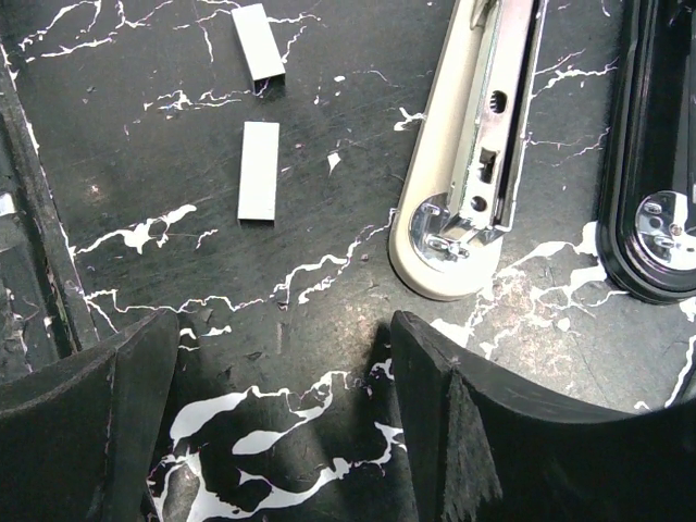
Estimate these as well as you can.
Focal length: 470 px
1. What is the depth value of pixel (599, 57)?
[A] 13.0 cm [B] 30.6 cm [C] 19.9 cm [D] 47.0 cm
[C] 19.9 cm
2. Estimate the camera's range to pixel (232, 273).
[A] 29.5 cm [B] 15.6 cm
[B] 15.6 cm
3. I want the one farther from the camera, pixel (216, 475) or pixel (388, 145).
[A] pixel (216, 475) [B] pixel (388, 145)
[B] pixel (388, 145)
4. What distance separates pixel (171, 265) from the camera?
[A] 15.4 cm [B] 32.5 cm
[A] 15.4 cm
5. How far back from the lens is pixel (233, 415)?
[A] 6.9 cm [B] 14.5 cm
[B] 14.5 cm
